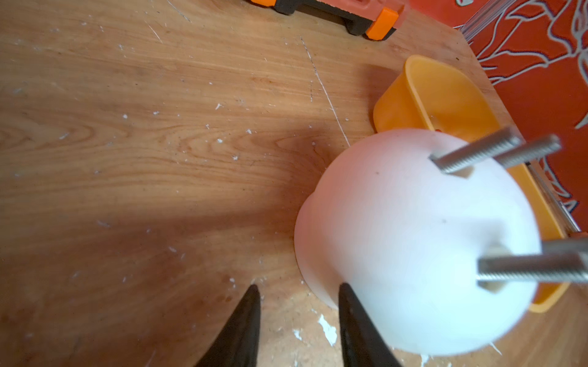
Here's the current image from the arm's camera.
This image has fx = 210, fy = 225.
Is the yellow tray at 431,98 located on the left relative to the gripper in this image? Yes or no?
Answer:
No
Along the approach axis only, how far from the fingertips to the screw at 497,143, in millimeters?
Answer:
10 millimeters
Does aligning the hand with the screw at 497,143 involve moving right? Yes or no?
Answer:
Yes
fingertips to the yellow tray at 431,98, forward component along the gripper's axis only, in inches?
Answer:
9.6 inches
